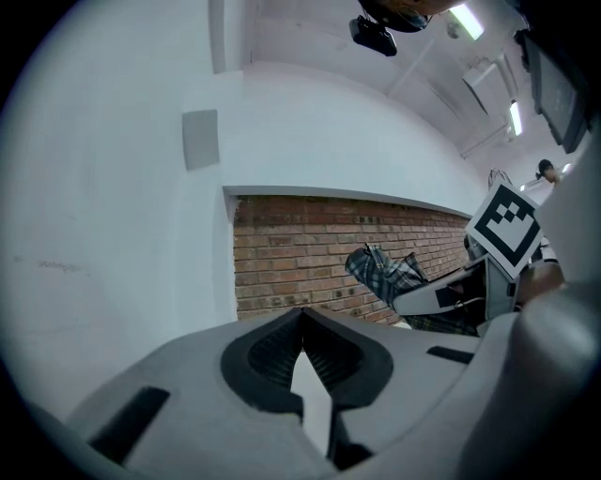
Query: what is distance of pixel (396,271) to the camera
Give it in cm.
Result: 16.1 centimetres.
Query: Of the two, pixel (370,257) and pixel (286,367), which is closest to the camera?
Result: Pixel (286,367).
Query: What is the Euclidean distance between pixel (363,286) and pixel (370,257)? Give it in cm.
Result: 64.7 centimetres.
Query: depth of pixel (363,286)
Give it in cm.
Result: 75.4 centimetres.
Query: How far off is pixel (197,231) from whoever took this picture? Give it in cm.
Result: 43.2 centimetres.
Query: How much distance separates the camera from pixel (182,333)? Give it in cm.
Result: 34.3 centimetres.
